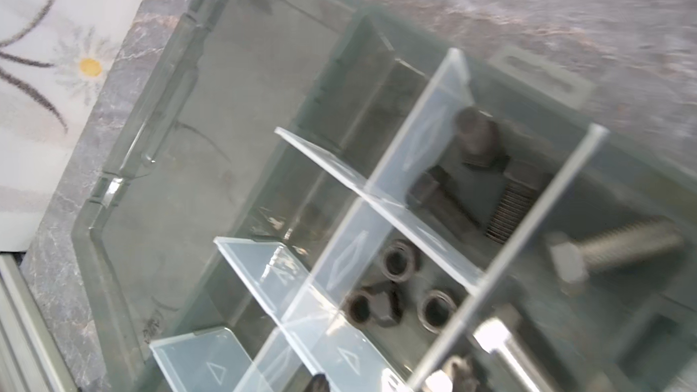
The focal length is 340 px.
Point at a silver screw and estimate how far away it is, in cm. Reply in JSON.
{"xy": [646, 239], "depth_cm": 14.4}
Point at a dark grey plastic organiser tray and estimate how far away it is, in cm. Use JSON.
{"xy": [619, 333], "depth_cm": 15.4}
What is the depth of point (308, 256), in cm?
22.8
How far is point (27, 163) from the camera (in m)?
0.389
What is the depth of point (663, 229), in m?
0.143
